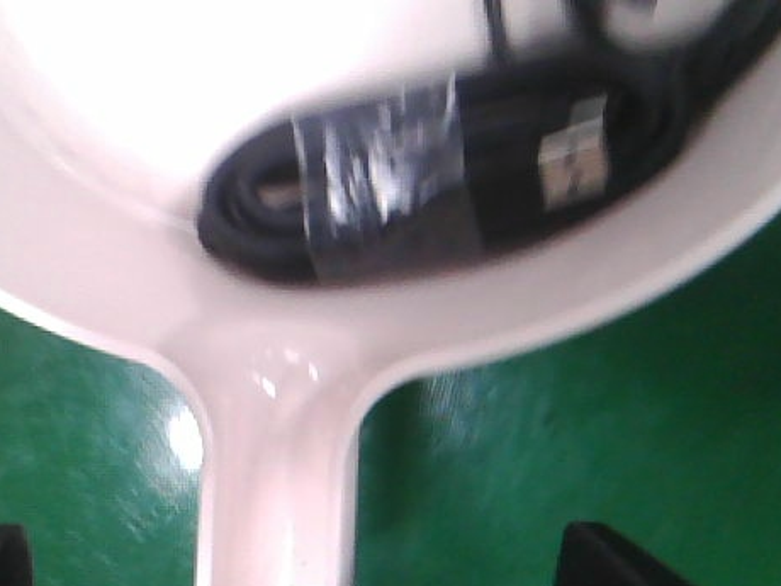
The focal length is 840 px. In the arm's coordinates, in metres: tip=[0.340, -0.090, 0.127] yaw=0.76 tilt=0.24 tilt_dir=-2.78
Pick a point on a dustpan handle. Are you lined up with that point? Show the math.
Dustpan handle: at (274, 578)
Spot straight below the gripper: (338, 485)
Gap right in the image ≈ -0.011 m
Gap up in the image ≈ -0.020 m
Image right, in the arm's axes = (cos(yaw), sin(yaw)) = (cos(0.76), sin(0.76)) = (0.725, 0.689)
Image up, in the arm's axes = (-sin(yaw), cos(yaw)) = (-0.689, 0.725)
Move = gap right · image right + gap up · image up = -0.011 · (0.725, 0.689) + (-0.020) · (-0.689, 0.725) = (0.006, -0.022) m
Goal = tip + move = (0.340, -0.090) + (0.006, -0.022) = (0.346, -0.112) m
Length of the move = √(0.006² + (-0.022)²) = 0.023 m
Lined up (within 0.02 m)? 0.023 ≥ 0.02, so no
